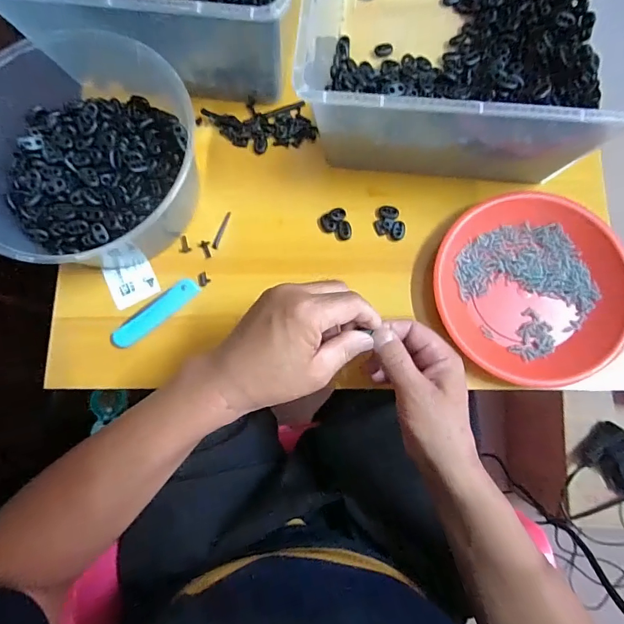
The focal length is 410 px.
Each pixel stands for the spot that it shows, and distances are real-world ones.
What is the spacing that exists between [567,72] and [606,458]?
55.9 centimetres

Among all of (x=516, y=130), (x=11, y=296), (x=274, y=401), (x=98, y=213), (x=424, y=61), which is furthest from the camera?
(x=11, y=296)

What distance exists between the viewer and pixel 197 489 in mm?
456

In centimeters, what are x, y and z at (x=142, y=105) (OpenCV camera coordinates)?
(-18.4, -22.5, 45.2)

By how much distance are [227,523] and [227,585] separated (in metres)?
0.089

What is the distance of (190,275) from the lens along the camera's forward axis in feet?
1.471

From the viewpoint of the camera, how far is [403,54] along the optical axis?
479 millimetres

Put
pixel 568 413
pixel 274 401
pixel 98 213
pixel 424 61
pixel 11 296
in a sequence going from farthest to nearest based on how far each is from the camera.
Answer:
pixel 568 413 > pixel 11 296 > pixel 424 61 > pixel 98 213 > pixel 274 401

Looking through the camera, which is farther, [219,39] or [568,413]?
[568,413]

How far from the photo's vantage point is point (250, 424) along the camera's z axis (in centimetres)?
50.0

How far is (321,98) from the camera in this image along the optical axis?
32.6 cm

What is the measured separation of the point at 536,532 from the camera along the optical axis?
0.406 metres

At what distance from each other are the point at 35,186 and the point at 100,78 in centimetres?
16.1

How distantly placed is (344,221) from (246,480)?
0.312 m

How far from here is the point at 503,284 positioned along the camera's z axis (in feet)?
1.407

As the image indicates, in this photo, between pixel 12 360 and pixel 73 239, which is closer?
pixel 73 239

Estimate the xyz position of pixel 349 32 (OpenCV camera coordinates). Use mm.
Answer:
(45, -339, 497)

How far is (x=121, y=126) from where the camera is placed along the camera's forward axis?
44.6 centimetres

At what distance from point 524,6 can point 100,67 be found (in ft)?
1.597

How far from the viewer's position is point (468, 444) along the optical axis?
315 millimetres

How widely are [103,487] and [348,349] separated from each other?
0.664ft

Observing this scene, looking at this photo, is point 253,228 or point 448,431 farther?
point 253,228

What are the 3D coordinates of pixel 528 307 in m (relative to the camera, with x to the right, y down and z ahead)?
(0.223, -0.005, 0.421)
